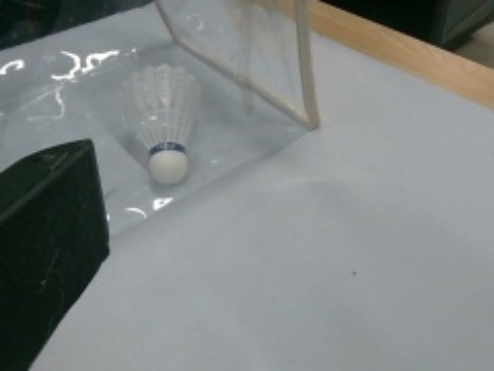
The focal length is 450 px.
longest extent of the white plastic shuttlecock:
8 cm.
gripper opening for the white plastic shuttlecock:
5 cm.
